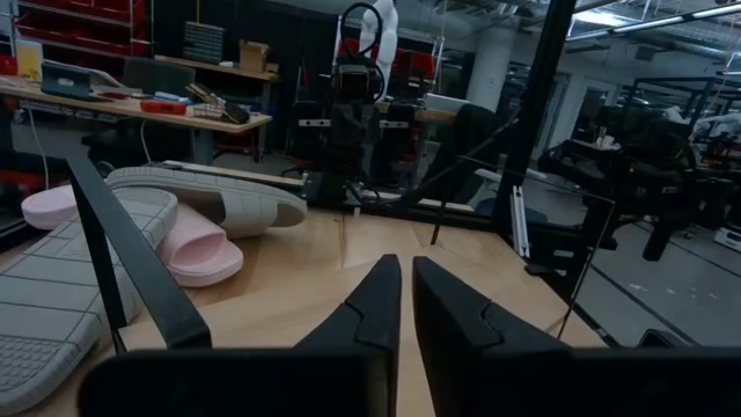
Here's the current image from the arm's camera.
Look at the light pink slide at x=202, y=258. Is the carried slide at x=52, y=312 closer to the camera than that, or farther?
closer
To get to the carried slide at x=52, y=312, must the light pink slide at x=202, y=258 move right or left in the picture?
left
